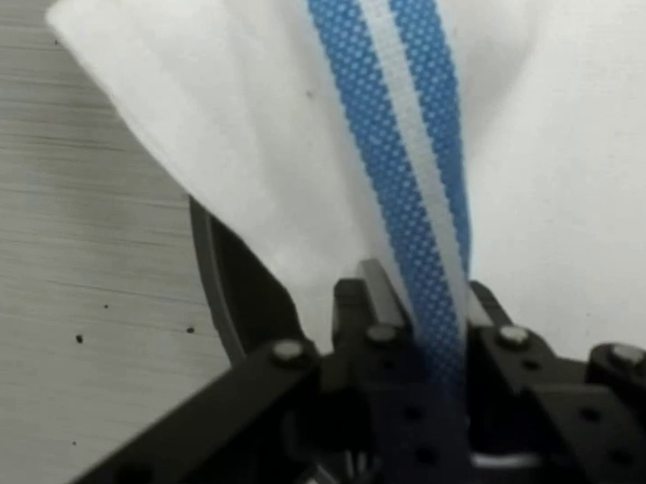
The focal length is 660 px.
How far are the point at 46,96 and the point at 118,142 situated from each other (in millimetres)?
32

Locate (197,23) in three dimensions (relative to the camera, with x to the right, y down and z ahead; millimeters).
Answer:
(-28, -49, 144)

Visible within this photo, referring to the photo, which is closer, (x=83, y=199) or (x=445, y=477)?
(x=445, y=477)

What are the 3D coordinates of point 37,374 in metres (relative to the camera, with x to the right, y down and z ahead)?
(-0.139, 0.064, 0.313)

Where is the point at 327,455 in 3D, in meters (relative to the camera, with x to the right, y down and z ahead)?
(0.001, 0.040, 0.125)

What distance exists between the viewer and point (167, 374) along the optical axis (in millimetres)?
298

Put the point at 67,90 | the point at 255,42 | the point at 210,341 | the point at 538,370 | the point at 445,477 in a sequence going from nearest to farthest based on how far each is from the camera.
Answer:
the point at 445,477 → the point at 538,370 → the point at 255,42 → the point at 67,90 → the point at 210,341

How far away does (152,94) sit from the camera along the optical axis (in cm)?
14.7

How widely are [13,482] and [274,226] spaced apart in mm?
289

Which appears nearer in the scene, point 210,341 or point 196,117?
point 196,117

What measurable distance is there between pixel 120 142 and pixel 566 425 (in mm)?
197

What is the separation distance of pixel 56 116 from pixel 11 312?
0.10m

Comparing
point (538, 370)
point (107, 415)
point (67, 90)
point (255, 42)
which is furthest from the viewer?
point (107, 415)

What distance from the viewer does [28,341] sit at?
30.5 cm

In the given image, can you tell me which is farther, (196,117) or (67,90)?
(67,90)

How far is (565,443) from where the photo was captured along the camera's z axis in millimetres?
96

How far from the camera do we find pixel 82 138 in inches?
9.80

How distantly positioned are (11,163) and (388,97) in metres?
0.20

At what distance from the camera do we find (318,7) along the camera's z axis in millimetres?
117

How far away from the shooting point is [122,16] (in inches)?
5.57

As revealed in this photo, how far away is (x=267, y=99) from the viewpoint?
14.9 centimetres

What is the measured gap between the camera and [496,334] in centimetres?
13.4

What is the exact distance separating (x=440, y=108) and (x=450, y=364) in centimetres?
5.3
